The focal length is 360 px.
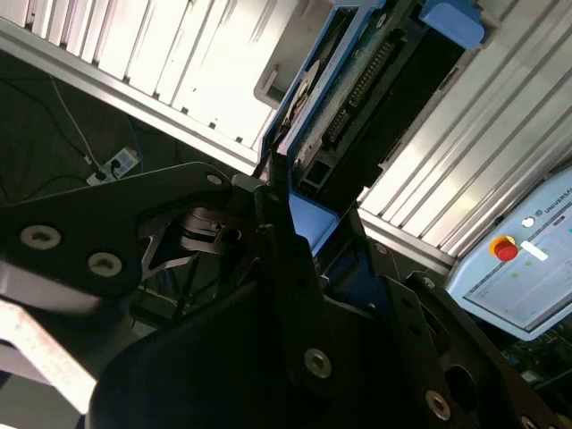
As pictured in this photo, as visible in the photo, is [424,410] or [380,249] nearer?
[424,410]

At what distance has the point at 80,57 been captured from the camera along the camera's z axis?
432mm

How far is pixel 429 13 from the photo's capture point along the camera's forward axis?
9.5 cm

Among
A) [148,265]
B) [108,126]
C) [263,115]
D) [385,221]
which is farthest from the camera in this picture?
[108,126]

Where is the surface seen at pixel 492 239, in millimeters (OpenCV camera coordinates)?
(309, 40, 523)

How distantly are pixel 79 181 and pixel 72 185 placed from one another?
0.04 metres

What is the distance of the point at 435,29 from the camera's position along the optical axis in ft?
0.32

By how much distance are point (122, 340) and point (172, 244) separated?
40 millimetres

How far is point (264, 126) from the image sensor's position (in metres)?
0.48

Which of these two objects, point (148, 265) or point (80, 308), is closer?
point (80, 308)

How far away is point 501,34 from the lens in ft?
1.37

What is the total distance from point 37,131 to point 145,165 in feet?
1.35

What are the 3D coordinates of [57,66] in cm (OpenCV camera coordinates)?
(-28.2, -18.2, 43.6)

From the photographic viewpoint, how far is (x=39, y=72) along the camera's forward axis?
1.22m

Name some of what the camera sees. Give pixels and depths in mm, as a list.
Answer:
- slatted table (206, 71): 441 mm

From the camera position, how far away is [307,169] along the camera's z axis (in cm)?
12.3

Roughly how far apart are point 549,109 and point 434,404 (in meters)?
0.53

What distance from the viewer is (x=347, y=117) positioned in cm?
11.7
